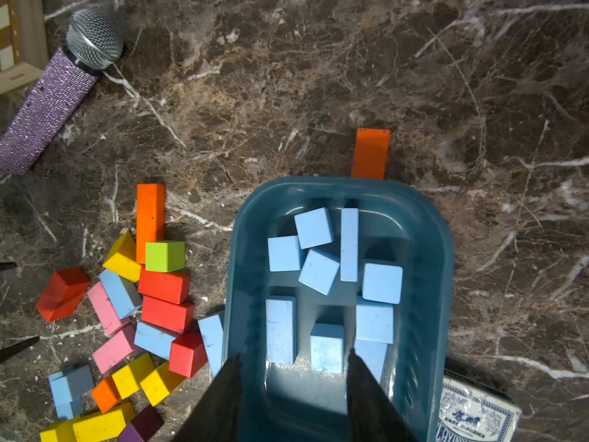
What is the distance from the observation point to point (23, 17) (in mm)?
323

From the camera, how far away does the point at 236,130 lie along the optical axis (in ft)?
0.92

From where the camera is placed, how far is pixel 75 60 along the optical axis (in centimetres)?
28.7

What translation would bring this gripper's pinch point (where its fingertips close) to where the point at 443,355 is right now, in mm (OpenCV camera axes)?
(103, 33, 75)

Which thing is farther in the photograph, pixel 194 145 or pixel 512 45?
pixel 194 145

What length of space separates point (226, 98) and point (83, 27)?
0.17 meters

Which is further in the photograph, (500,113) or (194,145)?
(194,145)

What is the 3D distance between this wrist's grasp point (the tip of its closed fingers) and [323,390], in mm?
195

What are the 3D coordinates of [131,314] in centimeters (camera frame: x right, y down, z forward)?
(-21.1, 11.2, 31.2)

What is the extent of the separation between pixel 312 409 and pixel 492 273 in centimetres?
21.2

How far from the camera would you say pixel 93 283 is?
12.86 inches

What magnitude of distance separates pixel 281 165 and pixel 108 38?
9.63 inches

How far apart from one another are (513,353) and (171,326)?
338 millimetres

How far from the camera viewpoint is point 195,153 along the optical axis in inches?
11.46

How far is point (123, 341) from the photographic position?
0.974 ft

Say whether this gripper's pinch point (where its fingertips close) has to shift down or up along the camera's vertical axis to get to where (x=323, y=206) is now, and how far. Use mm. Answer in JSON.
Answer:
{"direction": "up", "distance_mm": 66}

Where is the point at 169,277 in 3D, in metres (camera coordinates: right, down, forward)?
(-0.145, 0.061, 0.282)

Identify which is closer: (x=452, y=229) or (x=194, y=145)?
(x=452, y=229)

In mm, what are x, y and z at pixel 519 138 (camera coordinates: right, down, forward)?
(192, -66, 217)

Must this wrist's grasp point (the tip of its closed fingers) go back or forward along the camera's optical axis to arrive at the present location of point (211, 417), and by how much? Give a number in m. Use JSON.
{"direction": "back", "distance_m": 0.030}

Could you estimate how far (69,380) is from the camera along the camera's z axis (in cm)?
30.2

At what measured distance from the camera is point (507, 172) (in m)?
0.22

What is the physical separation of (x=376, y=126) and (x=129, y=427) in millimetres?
412

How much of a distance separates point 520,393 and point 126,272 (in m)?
0.42

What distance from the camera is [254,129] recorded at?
10.79 inches
